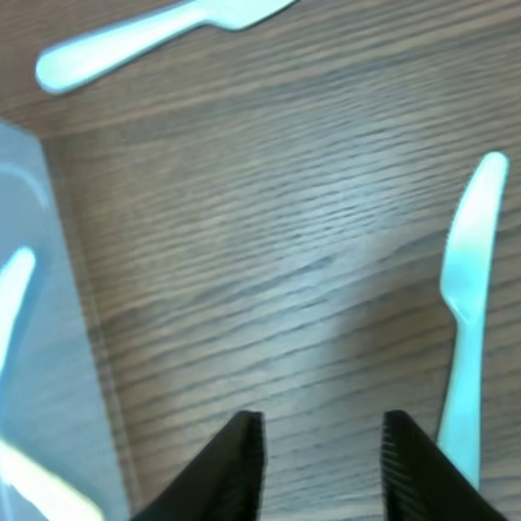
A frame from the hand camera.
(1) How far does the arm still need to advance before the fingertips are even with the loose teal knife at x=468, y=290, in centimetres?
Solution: 12.7 cm
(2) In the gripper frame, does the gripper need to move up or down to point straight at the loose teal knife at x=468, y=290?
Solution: down
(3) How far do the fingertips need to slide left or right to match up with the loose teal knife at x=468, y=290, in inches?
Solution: 2.8 in right
